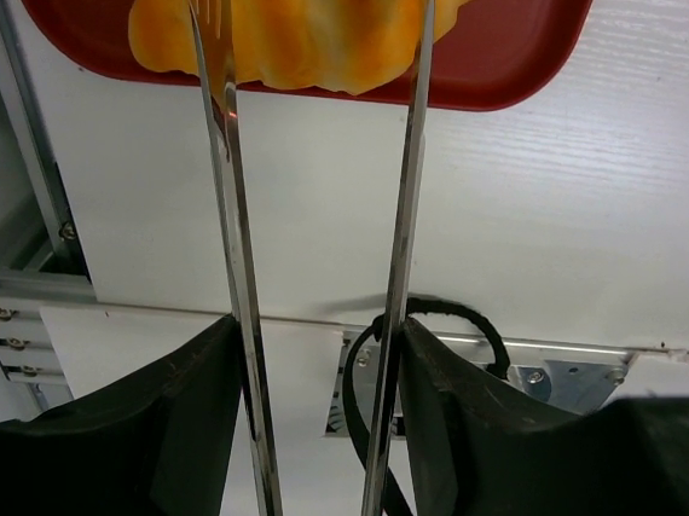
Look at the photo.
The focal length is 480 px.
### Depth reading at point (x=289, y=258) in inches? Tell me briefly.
Estimated at 11 in.

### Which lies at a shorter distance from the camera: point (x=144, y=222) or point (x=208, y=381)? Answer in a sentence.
Point (x=208, y=381) is nearer.

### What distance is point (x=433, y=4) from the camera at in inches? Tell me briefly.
6 in, roughly.

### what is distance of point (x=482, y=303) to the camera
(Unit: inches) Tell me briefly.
Somewhere near 12 in.

